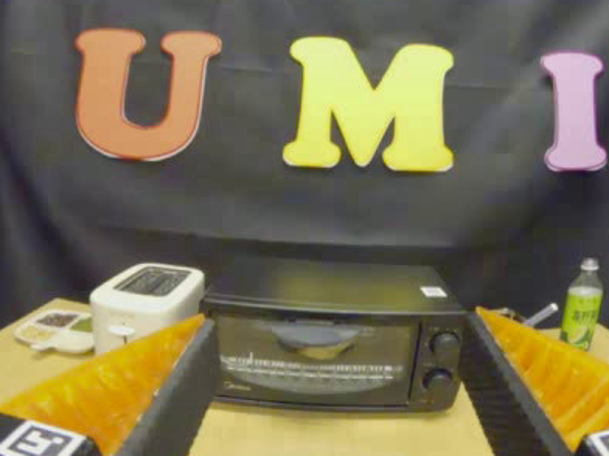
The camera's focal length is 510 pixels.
**Can you see whether the white toaster @ x=145, y=301 or the green bottle @ x=583, y=304 is farther from the camera?
A) the green bottle B) the white toaster**
A

**Verify: pixel x=563, y=87 has smaller depth from the camera than the black toaster oven @ x=334, y=354.
A) Yes B) No**
B

**depth check: pixel x=546, y=241 beyond pixel x=291, y=337?
A) No B) Yes**
B

**What distance separates pixel x=162, y=67 from the camera?
A) 22 cm B) 11 cm C) 47 cm D) 97 cm**
D

**Estimate the distance between the camera and pixel x=560, y=168.
A) 52 cm B) 97 cm**
B

**Checking: how far is pixel x=522, y=36 from my camera right now?
A) 29 cm B) 99 cm C) 16 cm D) 53 cm**
B

